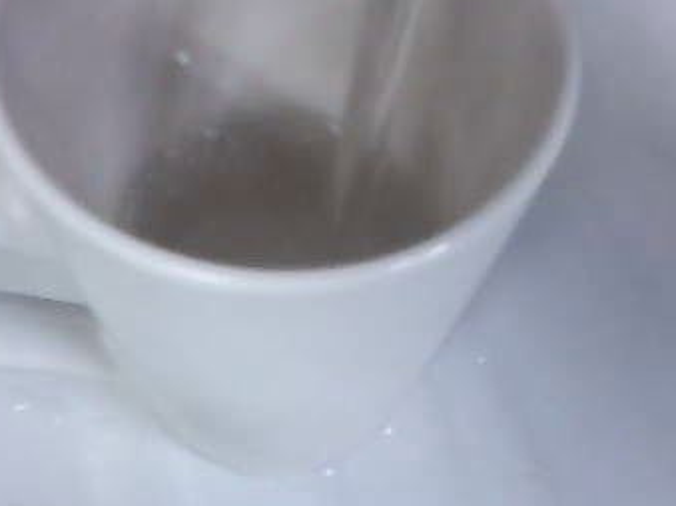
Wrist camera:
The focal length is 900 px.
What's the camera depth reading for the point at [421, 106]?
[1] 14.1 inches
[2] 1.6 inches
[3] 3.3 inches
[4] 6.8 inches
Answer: [4] 6.8 inches
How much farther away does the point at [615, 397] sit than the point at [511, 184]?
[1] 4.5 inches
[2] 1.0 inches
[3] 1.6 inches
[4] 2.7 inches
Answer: [1] 4.5 inches
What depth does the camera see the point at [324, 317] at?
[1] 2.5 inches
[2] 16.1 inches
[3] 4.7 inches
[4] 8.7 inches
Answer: [3] 4.7 inches
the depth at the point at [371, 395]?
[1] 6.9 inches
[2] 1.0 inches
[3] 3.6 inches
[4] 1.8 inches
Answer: [1] 6.9 inches
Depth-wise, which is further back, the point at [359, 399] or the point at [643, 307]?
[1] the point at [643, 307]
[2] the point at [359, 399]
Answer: [1] the point at [643, 307]
